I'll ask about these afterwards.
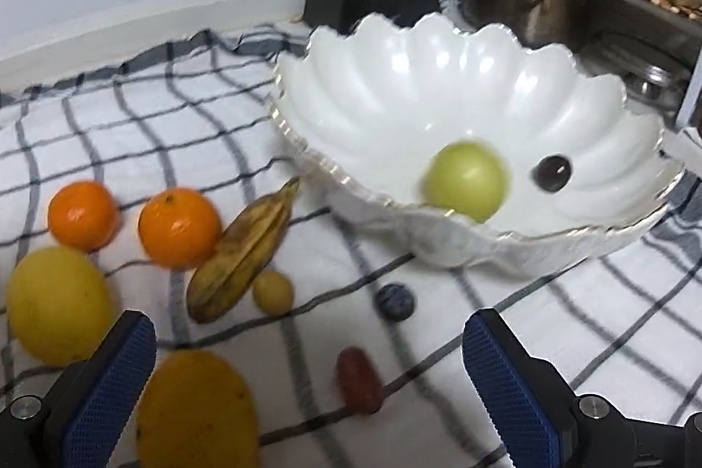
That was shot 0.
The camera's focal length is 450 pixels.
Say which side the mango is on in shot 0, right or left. Left.
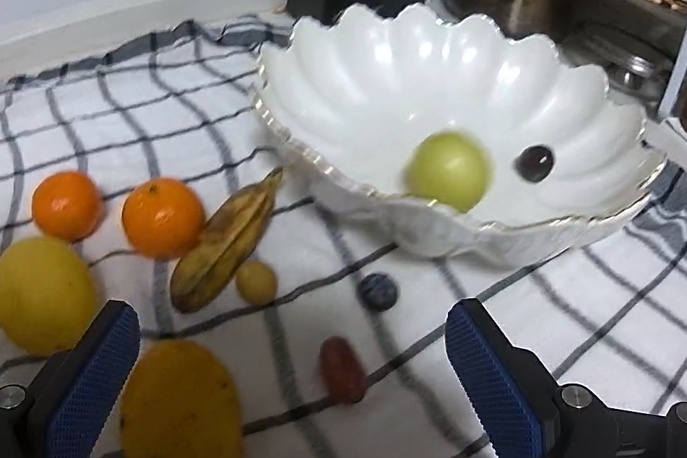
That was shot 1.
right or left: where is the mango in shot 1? Left.
